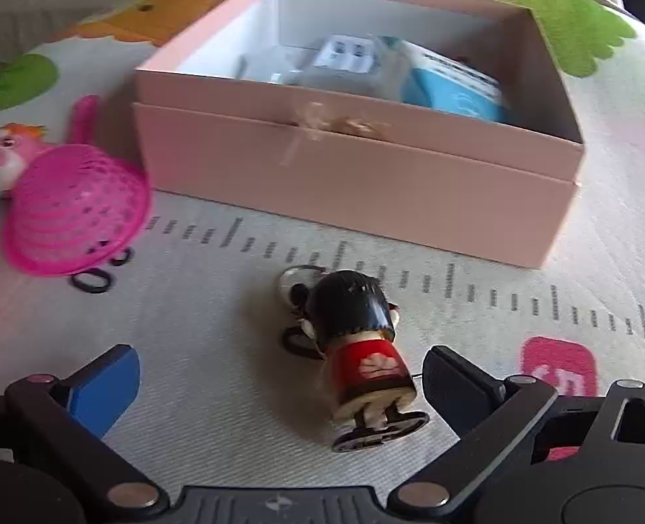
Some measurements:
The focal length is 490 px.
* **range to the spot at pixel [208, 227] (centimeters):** 23
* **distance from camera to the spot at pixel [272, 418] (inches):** 6
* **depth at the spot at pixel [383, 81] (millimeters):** 250
